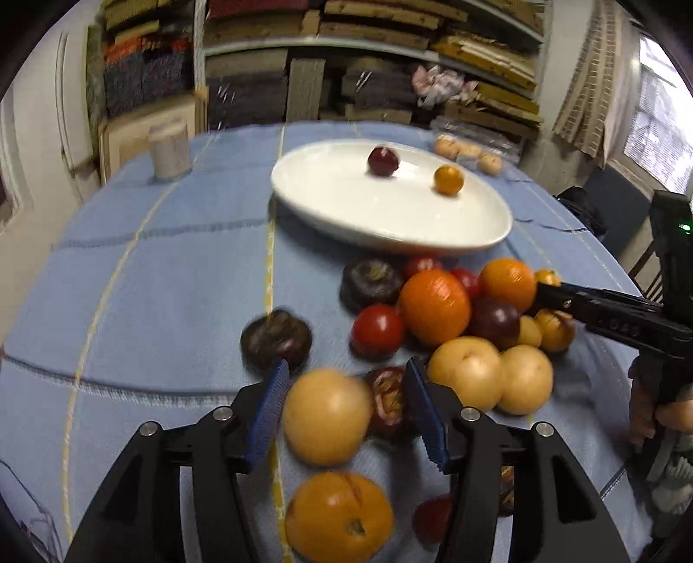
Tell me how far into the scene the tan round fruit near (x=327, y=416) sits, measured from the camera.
Close to 100 mm.
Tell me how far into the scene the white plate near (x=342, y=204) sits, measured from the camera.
Close to 261 mm.
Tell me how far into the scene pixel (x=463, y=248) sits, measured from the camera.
Close to 179 mm.
